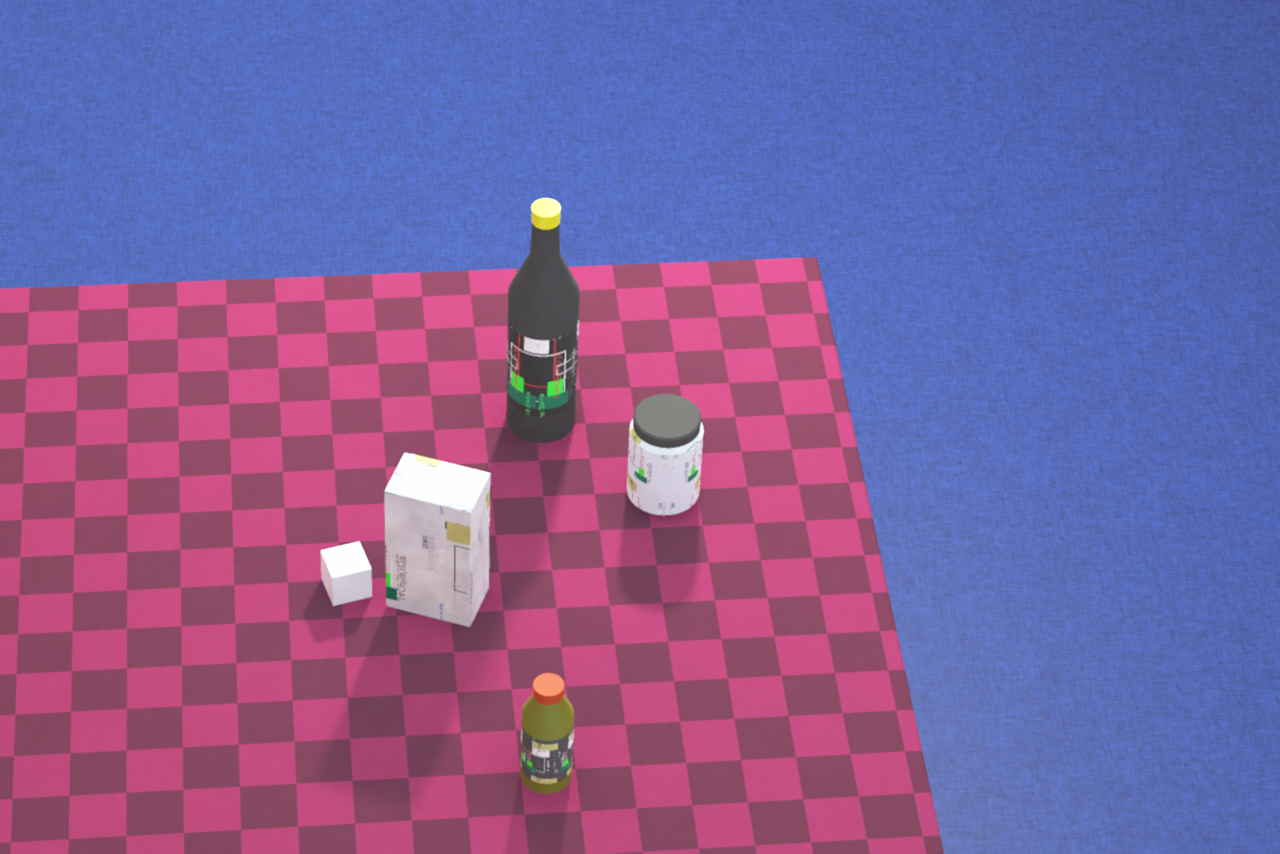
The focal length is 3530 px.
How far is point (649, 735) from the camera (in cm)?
354.0
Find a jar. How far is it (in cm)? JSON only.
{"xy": [665, 454], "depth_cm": 369.9}
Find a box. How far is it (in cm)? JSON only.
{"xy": [437, 539], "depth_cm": 356.5}
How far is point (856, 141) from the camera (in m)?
5.418
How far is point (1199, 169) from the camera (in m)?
5.400
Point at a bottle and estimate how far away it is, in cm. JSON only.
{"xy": [547, 736], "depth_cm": 342.1}
